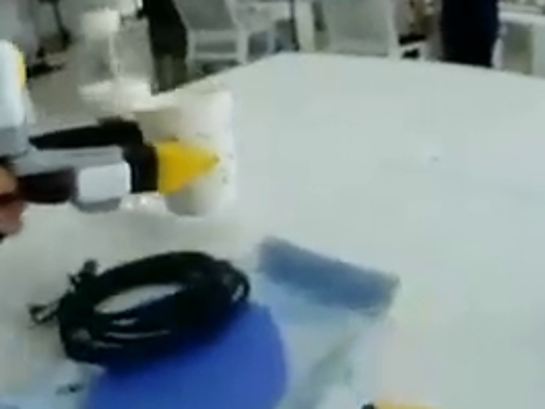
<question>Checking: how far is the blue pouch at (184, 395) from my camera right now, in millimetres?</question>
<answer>186</answer>
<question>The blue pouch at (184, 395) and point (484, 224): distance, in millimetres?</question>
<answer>262</answer>
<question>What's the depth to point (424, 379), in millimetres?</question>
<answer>201</answer>
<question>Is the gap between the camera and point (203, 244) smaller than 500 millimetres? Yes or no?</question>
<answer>Yes</answer>
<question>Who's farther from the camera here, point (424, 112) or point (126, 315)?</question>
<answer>point (424, 112)</answer>
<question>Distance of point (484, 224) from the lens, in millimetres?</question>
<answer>325</answer>
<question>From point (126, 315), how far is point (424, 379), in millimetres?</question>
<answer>157</answer>
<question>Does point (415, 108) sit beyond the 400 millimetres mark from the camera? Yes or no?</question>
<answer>Yes</answer>
